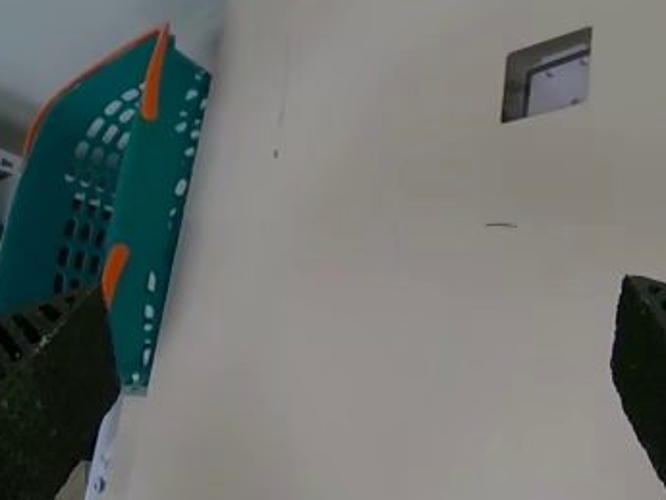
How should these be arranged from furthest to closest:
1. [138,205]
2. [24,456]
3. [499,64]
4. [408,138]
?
[138,205]
[408,138]
[499,64]
[24,456]

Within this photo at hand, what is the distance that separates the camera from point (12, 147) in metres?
1.489

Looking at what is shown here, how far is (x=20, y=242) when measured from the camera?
35.13 inches

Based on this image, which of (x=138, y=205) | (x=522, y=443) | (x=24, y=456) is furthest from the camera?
(x=138, y=205)

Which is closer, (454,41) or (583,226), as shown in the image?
(583,226)

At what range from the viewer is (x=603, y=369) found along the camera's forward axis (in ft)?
1.252

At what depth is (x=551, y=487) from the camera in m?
0.383

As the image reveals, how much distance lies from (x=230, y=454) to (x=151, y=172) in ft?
0.946

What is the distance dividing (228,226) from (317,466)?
254mm

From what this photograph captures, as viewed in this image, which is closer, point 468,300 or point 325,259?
point 468,300

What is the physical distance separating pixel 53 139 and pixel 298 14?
0.395m

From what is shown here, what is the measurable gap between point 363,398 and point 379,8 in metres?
0.315

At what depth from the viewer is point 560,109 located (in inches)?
17.91

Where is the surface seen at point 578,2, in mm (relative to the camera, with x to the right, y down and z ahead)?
(153, -154, 470)

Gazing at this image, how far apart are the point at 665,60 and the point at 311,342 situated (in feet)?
0.992

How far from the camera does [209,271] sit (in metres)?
0.692

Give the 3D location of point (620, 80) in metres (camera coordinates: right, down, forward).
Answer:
(0.165, -0.098, 0.429)

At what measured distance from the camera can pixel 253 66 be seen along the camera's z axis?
0.737 meters

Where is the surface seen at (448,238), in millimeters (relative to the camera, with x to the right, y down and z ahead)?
(75, -7, 489)

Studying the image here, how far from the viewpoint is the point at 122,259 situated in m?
0.703

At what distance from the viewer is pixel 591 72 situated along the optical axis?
446 mm

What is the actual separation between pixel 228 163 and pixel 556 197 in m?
0.365

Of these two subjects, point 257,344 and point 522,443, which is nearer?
point 522,443
